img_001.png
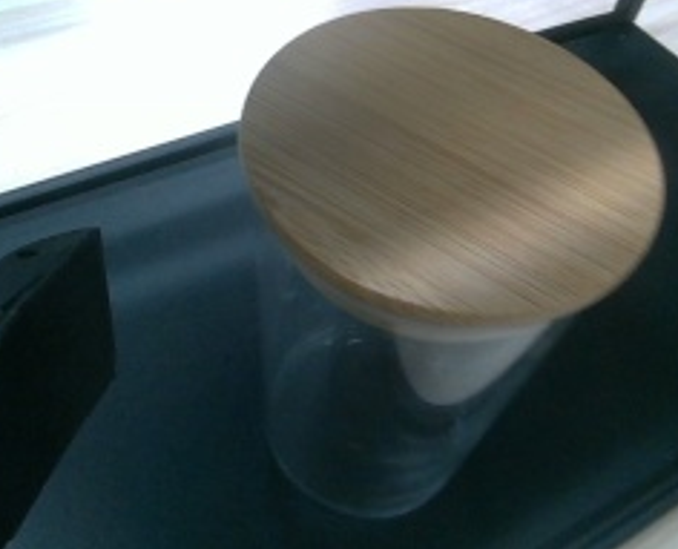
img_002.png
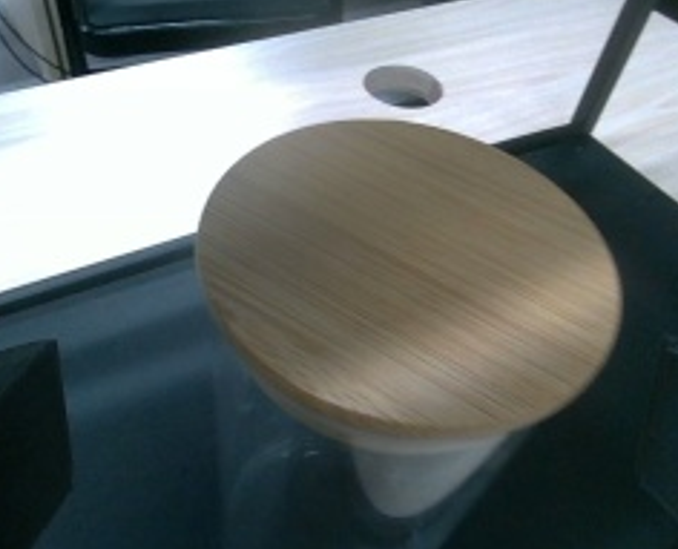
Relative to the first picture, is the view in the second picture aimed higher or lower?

higher

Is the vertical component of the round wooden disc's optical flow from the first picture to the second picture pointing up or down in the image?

down

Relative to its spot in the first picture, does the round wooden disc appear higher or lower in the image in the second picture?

lower

